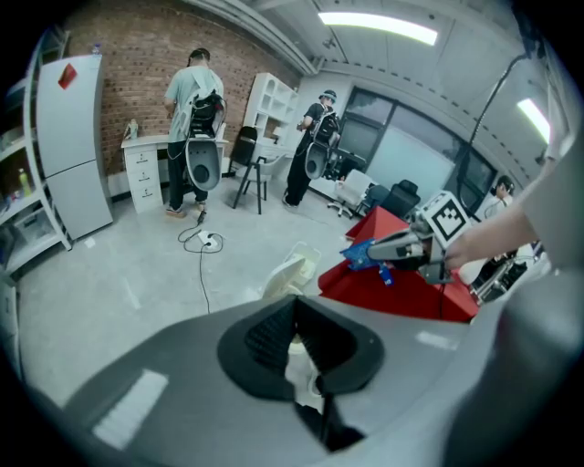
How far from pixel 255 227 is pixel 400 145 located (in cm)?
317.4

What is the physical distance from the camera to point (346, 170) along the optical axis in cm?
292.6

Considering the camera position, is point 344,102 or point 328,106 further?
point 344,102

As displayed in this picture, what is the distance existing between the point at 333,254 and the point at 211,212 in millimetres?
1508

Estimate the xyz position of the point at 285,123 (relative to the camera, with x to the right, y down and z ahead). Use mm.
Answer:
(-177, -2206, 2535)

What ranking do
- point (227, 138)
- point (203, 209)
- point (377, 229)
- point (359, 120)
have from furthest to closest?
1. point (359, 120)
2. point (227, 138)
3. point (203, 209)
4. point (377, 229)

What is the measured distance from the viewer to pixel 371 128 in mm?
2306

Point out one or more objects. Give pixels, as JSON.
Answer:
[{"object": "bin", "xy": [289, 270]}, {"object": "crumpled white scrap", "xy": [298, 359]}]

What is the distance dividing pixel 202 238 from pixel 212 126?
1.000 m

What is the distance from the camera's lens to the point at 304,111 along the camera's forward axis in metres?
2.449

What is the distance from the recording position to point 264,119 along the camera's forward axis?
205.1 centimetres

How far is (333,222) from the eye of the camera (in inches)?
88.70

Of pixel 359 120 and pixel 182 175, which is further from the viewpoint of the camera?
pixel 359 120

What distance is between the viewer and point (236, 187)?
2141 millimetres

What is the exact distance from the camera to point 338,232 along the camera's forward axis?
6.736ft

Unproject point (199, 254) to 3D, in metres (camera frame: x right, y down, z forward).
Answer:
(-0.779, 0.229, 0.997)

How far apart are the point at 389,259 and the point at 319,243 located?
1.453 m

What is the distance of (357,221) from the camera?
2.647 metres
